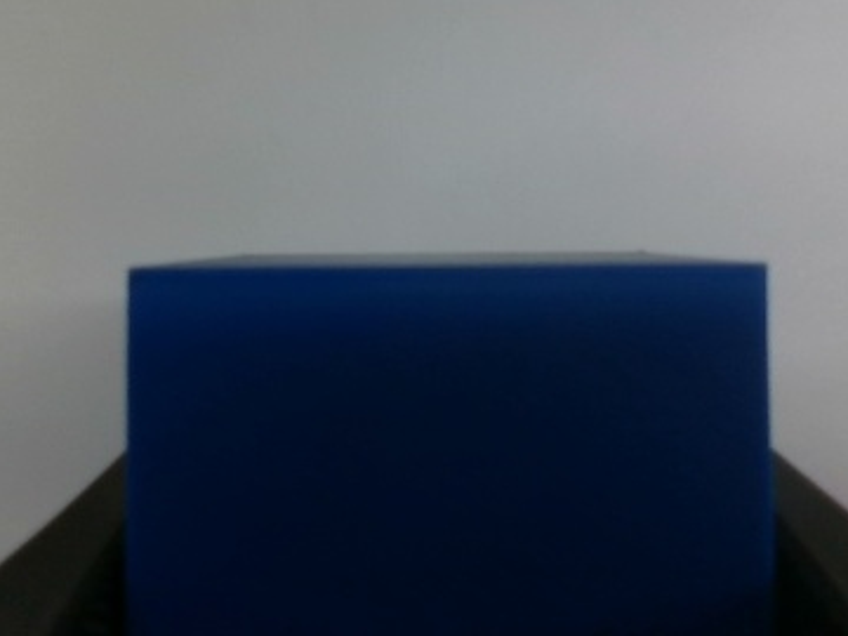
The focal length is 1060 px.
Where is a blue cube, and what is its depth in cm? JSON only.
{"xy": [451, 436], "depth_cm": 8.5}
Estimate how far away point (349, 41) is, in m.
0.181
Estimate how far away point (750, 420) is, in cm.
8.6
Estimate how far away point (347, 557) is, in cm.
8.5
